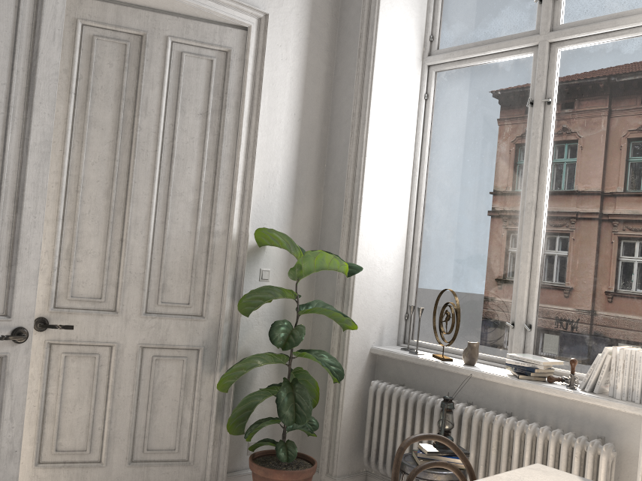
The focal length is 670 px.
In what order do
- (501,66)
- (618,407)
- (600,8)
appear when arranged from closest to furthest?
(618,407), (600,8), (501,66)

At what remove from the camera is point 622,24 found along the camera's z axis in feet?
11.6

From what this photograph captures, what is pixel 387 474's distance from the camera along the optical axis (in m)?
3.97

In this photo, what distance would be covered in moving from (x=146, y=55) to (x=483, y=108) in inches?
81.3

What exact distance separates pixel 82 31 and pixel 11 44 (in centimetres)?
63

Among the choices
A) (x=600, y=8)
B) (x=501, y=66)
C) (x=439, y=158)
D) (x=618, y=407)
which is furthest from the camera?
(x=439, y=158)

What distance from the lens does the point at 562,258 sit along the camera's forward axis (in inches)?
146

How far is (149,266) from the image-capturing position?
383 cm

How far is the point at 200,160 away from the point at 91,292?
97 cm

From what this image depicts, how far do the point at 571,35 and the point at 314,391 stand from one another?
2523 millimetres

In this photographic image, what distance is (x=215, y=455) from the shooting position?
3.95 meters

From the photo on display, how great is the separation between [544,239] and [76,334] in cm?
268

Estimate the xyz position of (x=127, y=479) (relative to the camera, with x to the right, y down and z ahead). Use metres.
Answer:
(-1.10, 1.36, 3.78)

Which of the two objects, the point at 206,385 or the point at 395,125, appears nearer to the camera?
the point at 206,385

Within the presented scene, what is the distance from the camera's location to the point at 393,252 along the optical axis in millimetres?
4400

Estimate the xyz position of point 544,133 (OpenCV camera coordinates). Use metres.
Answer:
(1.29, -0.62, 3.83)

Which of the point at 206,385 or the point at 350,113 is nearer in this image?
the point at 206,385

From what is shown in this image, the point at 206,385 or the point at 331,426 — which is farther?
the point at 331,426

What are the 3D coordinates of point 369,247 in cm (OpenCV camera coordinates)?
(31, 4, 424)

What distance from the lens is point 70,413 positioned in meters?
3.70

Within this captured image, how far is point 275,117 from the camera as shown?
163 inches

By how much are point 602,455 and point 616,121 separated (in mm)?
1720

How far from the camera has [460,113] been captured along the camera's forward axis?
430cm
